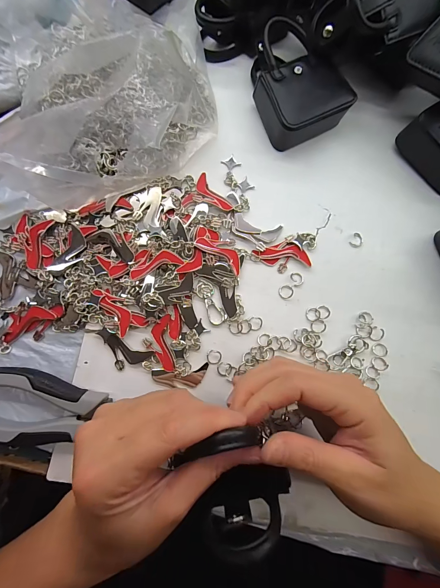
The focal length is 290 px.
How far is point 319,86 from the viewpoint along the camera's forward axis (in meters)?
0.259

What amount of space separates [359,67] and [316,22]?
91mm

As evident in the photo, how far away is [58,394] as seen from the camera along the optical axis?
0.224 m

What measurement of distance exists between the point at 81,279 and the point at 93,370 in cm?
7.7

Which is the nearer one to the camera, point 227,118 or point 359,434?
point 359,434

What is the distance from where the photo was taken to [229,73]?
294 mm

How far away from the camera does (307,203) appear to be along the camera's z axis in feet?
0.917

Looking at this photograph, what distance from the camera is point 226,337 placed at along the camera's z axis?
0.255m

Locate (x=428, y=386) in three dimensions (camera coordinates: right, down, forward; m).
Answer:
(0.179, 0.080, 0.257)

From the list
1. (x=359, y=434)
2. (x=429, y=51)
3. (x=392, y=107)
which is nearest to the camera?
(x=359, y=434)

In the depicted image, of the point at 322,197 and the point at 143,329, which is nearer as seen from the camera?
the point at 143,329

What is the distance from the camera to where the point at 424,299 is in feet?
0.883

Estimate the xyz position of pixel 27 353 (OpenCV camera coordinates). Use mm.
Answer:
(-162, 50, 245)

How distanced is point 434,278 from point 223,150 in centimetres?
23.2

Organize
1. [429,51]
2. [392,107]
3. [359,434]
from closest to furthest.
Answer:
[359,434]
[429,51]
[392,107]

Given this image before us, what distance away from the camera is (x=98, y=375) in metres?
0.244

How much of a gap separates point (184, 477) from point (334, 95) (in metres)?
0.315

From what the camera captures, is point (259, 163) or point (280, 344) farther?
point (259, 163)

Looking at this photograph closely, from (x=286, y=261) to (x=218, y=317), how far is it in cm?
8.1

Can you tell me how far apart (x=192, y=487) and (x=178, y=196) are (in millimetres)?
223

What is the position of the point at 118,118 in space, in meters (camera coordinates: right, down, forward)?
(-0.091, -0.157, 0.259)

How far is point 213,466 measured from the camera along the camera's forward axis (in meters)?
0.159

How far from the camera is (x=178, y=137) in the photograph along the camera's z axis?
270mm
